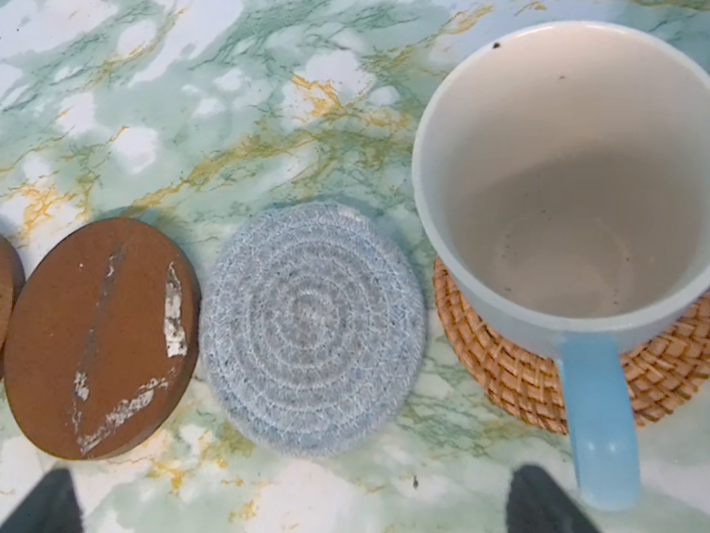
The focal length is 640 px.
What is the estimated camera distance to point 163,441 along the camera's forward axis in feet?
0.991

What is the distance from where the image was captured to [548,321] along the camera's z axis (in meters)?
0.166

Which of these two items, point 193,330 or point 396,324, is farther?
point 193,330

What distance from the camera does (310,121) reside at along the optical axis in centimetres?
32.4

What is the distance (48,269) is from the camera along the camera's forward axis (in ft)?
1.080

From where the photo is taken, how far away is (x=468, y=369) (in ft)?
0.889

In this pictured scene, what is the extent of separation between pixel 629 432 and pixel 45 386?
0.853 feet

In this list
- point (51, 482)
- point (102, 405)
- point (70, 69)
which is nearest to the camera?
point (51, 482)

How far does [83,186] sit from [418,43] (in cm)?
20.4

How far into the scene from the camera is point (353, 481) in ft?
0.909

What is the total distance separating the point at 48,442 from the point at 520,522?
27.1 centimetres

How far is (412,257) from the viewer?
0.959 feet

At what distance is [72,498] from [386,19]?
29.0 centimetres

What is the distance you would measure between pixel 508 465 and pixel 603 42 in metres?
0.153

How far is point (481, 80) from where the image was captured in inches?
7.52

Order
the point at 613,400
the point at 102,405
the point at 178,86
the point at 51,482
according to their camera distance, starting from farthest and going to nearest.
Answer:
the point at 178,86 → the point at 102,405 → the point at 613,400 → the point at 51,482

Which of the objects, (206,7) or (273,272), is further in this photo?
(206,7)

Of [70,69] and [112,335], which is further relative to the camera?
[70,69]

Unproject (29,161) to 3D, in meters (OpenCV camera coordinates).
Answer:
(-0.200, -0.061, 0.369)

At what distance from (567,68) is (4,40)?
0.389 metres

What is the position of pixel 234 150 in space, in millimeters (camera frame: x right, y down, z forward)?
(-64, -59, 332)

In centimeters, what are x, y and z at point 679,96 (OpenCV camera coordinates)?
(8.8, -4.5, 17.9)

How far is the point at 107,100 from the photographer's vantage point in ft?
1.197
